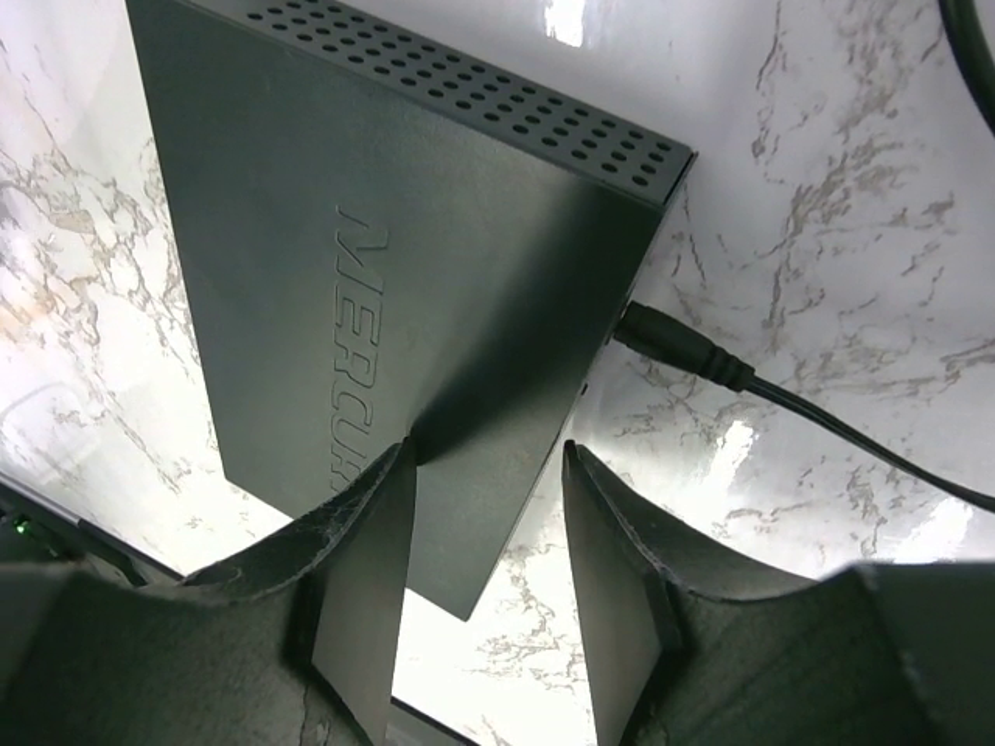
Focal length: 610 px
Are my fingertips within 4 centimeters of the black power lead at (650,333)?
no

